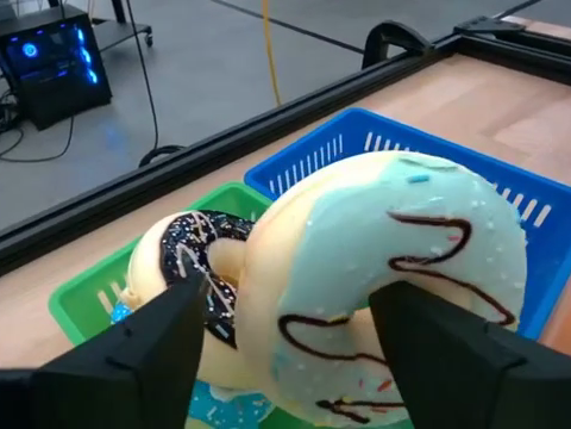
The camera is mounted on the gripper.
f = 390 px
What is the depth value of the spot at (387,45)? Answer: Around 47.6 centimeters.
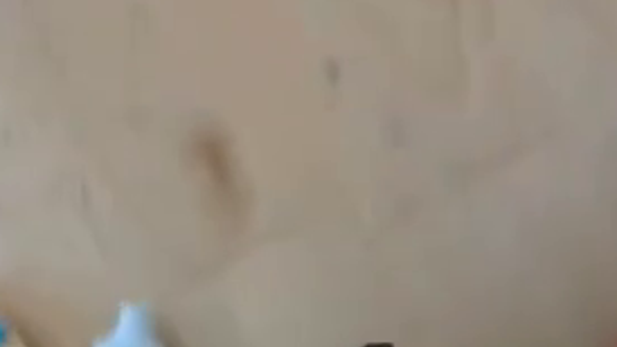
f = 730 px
What is the depth value of the spot at (30,61)? Answer: Around 18.5 centimeters.
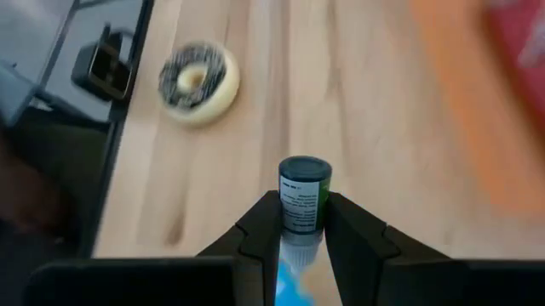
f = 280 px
What is the depth value of the spot at (218,15)? Answer: Around 31.8 centimeters.
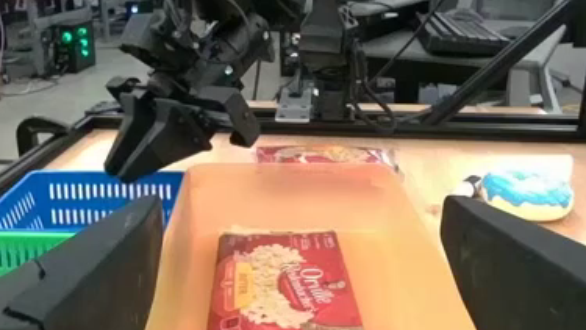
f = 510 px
What is the depth value of the spot at (382,132)? Answer: Around 74.4 centimeters.
